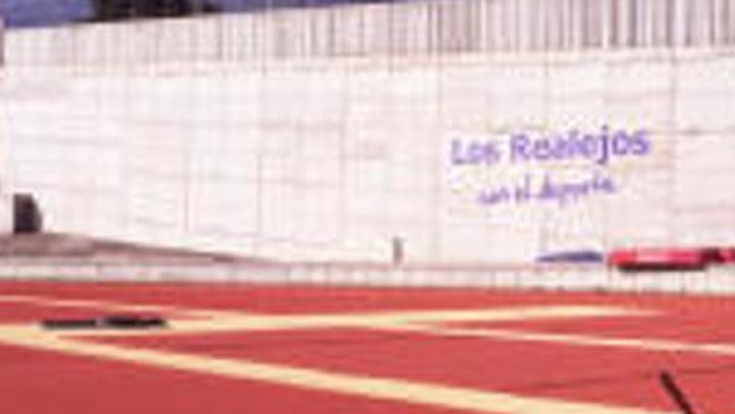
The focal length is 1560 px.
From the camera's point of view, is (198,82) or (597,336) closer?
(597,336)

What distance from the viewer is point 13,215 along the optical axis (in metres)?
48.8

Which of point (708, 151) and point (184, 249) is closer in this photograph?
point (708, 151)

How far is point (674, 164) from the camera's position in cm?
3367

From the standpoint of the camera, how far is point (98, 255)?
44.4 meters

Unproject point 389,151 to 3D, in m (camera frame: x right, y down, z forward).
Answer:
(0.53, -1.37, 38.80)

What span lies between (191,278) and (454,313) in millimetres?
13085

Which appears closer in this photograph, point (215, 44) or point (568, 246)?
point (568, 246)

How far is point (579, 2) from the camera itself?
116ft

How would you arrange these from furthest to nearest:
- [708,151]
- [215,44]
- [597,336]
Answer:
[215,44]
[708,151]
[597,336]

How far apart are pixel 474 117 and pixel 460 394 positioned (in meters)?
22.5

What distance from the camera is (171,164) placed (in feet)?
146

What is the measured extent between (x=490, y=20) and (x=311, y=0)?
15.2 metres

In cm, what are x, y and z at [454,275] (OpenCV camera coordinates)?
(179, 140, 3248)

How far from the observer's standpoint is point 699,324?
23.6m

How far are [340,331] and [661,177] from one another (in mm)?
13879

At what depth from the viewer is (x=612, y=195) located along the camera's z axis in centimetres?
3455

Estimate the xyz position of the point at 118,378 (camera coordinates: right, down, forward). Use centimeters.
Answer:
(-253, 175, 1572)

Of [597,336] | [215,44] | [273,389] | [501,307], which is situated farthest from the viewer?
[215,44]

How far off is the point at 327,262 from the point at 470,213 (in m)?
3.66

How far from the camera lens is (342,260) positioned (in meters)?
39.3

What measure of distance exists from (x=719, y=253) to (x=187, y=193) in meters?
17.3

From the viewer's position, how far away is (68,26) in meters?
48.9
